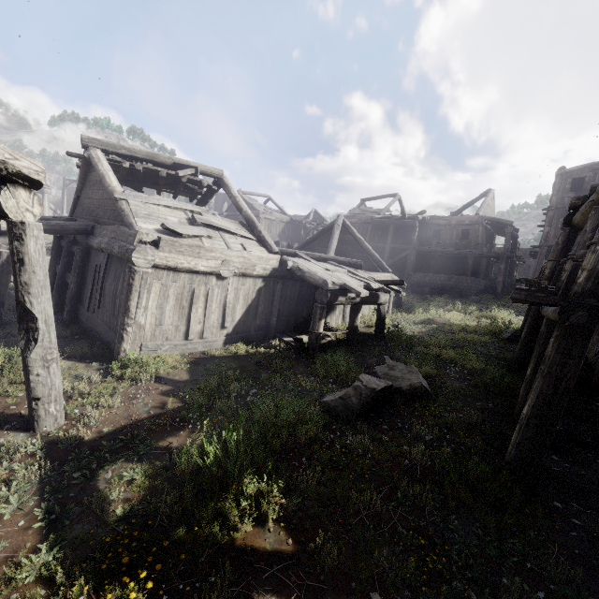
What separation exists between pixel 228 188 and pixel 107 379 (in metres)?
9.04

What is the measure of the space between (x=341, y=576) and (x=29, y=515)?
3.66 meters

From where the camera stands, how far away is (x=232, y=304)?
9.94 meters

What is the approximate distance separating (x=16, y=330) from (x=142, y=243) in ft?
15.8

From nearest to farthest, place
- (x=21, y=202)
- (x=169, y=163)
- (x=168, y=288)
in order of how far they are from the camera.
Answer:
(x=21, y=202) → (x=168, y=288) → (x=169, y=163)

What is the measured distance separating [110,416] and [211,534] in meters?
3.23

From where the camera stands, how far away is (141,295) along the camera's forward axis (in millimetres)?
7637

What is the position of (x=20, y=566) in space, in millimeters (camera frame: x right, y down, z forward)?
(-2782, 2661, 2982)

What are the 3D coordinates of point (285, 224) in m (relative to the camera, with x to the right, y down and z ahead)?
(-1.78, -9.88, 39.28)

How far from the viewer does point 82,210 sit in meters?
11.8

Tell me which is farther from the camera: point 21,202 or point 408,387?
point 408,387

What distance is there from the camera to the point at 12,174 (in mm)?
4262

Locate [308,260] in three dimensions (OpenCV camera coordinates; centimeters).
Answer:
(35, -154, 1187)

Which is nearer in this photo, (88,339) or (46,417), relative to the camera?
(46,417)

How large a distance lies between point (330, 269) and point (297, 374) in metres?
4.54

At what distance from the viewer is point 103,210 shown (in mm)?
9859

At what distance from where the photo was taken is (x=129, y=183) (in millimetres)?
11688

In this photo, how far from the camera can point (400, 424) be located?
20.9ft

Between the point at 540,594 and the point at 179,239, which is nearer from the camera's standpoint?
the point at 540,594

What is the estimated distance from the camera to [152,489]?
4.07 m

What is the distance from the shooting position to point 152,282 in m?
8.05

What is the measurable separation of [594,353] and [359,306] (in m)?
8.48

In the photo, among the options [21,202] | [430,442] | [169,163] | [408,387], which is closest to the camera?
[21,202]
